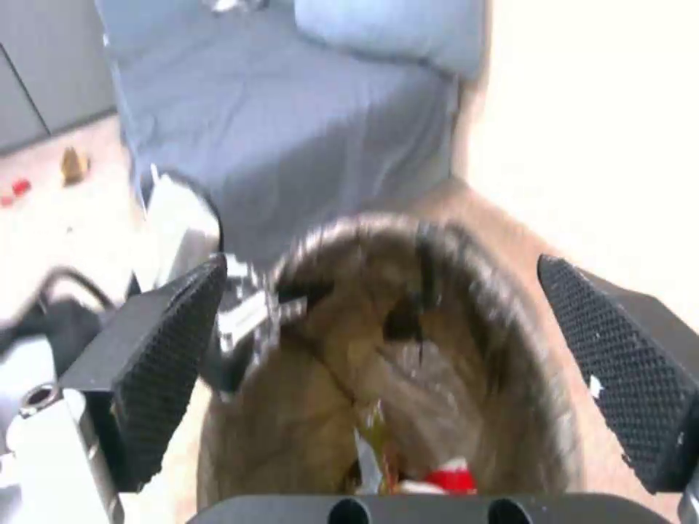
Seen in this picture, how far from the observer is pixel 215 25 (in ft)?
4.210

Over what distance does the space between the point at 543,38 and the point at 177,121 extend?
2.671 ft

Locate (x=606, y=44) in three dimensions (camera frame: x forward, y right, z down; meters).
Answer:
(0.627, 0.453, -0.288)

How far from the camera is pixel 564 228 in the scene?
2.794ft

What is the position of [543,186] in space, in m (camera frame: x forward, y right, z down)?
(0.856, 0.463, -0.134)

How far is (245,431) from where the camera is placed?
31.1cm

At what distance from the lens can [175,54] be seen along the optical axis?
1.154m

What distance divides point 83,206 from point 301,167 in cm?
100.4

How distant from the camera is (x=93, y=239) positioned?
3.748 ft

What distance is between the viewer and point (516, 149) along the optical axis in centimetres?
87.7

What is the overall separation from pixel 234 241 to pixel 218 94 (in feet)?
1.155

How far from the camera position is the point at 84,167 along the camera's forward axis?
1454 millimetres

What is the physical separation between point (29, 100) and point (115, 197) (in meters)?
0.738

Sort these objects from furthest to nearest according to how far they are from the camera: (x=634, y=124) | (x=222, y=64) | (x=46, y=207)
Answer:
1. (x=46, y=207)
2. (x=222, y=64)
3. (x=634, y=124)

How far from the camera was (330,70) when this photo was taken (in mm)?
913

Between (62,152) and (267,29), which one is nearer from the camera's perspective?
(267,29)

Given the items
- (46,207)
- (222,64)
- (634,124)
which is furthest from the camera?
(46,207)

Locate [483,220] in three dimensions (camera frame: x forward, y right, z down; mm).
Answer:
(979, 364, -84)

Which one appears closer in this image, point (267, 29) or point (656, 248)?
point (656, 248)

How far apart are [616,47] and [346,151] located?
518 mm

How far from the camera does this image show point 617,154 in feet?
2.252

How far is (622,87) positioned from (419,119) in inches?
15.90

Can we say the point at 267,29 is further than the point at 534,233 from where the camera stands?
Yes
